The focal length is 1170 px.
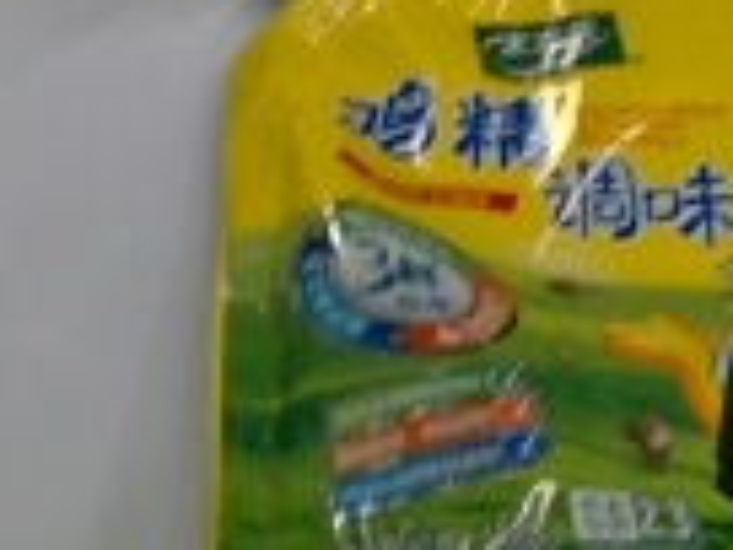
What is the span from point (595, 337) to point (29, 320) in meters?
0.108

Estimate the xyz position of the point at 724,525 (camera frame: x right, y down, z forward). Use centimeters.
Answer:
(5.1, 3.6, 18.3)

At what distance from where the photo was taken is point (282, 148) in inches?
9.60

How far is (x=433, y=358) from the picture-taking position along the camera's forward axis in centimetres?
19.9

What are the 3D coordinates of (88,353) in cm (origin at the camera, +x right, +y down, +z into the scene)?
(-5.5, 1.6, 22.8)

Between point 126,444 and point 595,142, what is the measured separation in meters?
0.117

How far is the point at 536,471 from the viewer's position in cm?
18.6

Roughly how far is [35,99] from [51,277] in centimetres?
5.4

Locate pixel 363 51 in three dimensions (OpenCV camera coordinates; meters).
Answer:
(-0.002, -0.051, 0.268)

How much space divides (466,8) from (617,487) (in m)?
0.139

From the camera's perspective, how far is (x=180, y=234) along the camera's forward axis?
0.247 metres

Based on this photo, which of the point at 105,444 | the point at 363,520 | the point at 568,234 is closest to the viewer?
the point at 363,520

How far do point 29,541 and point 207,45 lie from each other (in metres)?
0.132

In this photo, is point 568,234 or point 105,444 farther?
point 568,234

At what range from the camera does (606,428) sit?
19.4 centimetres

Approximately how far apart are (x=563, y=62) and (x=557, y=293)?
0.070 meters

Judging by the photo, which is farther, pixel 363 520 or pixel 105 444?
pixel 105 444

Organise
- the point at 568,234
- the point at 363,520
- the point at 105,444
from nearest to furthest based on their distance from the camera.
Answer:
1. the point at 363,520
2. the point at 105,444
3. the point at 568,234

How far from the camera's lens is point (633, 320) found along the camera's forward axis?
0.223 m

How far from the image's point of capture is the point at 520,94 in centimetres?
27.0

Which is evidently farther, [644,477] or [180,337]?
[180,337]

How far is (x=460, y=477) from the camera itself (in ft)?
0.609

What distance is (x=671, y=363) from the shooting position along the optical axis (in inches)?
8.31
